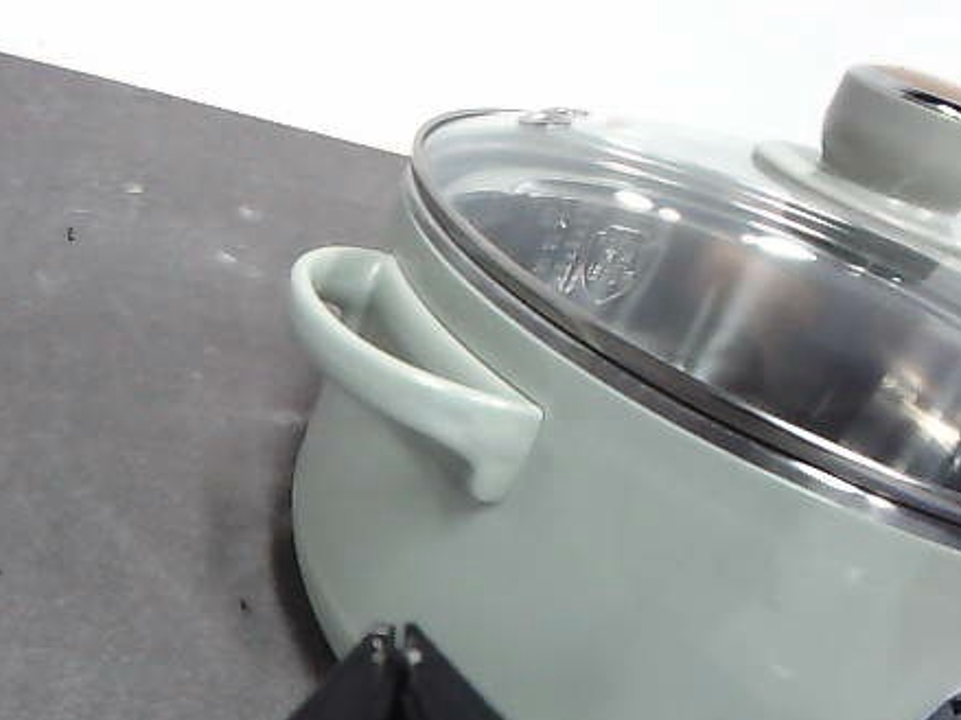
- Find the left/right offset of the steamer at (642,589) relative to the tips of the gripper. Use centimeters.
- Right: 5.1 centimeters.
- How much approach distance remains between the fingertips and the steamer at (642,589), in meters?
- Roughly 0.069 meters.
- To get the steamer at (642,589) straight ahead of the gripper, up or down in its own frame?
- Down.
